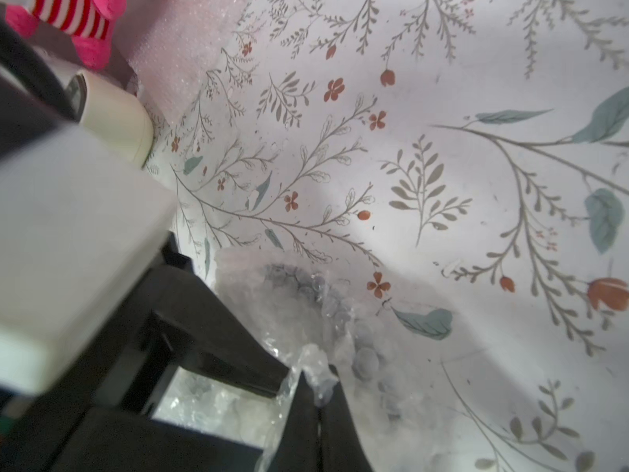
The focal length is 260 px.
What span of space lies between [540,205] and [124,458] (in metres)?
0.167

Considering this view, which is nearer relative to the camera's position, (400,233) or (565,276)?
(565,276)

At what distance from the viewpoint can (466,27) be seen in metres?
0.141

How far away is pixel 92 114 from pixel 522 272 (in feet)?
1.275

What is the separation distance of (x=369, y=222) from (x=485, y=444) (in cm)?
10.6

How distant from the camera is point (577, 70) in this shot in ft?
0.365

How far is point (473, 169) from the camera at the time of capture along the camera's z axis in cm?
12.8

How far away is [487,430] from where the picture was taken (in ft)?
0.359

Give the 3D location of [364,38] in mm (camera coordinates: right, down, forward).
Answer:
(35, -126, 178)

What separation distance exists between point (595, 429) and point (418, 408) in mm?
61

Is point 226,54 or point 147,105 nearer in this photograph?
point 226,54

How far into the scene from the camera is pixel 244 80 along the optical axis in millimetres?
249

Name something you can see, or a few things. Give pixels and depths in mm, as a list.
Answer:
- cream container (115, 118): 299 mm

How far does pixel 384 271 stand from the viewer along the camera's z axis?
14.5 centimetres

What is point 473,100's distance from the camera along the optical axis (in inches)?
5.25

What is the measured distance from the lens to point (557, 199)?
109 mm

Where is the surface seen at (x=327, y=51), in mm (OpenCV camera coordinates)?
(10, -129, 196)

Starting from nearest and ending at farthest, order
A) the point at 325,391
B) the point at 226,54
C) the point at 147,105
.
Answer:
the point at 325,391
the point at 226,54
the point at 147,105
